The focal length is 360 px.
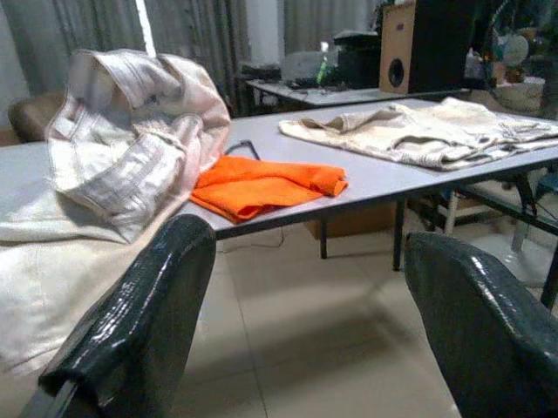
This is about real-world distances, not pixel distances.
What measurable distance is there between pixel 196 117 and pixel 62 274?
0.32 m

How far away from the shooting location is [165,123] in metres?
0.54

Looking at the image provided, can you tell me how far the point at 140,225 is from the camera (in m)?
0.39

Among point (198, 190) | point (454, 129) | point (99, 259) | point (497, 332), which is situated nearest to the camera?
point (497, 332)

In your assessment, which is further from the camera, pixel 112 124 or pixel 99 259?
pixel 112 124

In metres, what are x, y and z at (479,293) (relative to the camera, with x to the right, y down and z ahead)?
(0.038, 0.016, 0.068)

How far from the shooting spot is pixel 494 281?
69 millimetres

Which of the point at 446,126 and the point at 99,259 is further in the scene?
the point at 446,126

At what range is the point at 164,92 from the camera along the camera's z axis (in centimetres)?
54.9

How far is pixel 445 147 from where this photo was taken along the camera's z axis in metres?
0.65

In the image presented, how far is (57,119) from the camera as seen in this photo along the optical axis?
20.45 inches

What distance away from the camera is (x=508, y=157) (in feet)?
2.04

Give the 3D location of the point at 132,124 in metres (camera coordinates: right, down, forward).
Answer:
(-0.227, -0.124, 0.533)

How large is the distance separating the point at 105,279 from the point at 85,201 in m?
0.09

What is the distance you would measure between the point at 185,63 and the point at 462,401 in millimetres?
616

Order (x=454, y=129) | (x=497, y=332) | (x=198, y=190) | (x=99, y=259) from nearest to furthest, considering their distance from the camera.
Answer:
(x=497, y=332) < (x=99, y=259) < (x=198, y=190) < (x=454, y=129)

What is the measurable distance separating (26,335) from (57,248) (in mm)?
82

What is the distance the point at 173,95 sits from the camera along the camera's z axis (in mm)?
553

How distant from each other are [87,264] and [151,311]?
1.099 feet

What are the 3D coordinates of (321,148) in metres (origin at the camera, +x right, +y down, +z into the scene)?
(0.077, -0.120, 0.726)

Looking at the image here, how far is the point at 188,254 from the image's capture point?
78 millimetres

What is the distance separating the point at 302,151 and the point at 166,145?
1.005ft

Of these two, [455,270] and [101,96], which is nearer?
[455,270]
